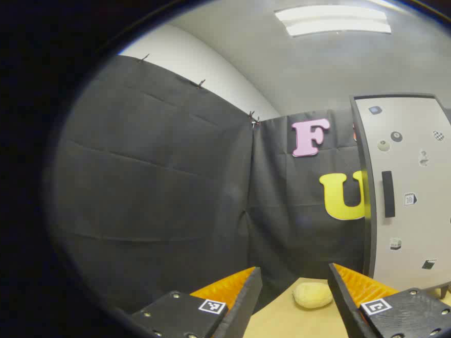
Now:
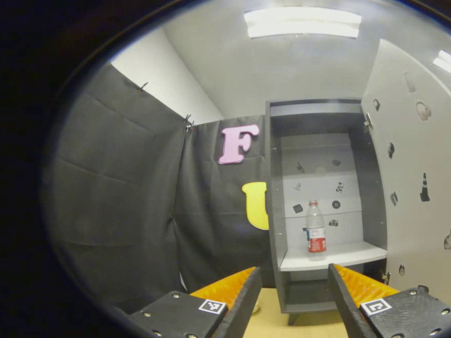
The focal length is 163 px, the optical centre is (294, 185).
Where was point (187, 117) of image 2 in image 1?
[251, 113]
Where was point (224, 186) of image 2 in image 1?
[300, 178]
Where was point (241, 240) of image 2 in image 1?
[318, 231]
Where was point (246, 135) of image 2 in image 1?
[318, 129]
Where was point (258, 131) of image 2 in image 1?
[329, 125]
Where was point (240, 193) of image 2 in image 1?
[317, 184]
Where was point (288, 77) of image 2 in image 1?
[339, 73]
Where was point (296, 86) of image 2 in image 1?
[349, 81]
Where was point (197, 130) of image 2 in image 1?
[265, 125]
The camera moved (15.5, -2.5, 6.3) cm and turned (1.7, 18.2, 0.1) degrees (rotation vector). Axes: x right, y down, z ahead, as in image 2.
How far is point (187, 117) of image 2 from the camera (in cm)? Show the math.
In image 1: (251, 113)
Lens distortion: too large to triangulate
Estimated depth ≈ 117.8 cm
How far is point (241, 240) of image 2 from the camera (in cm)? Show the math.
In image 1: (318, 231)
Lens distortion: too large to triangulate
Estimated depth ≈ 88.0 cm
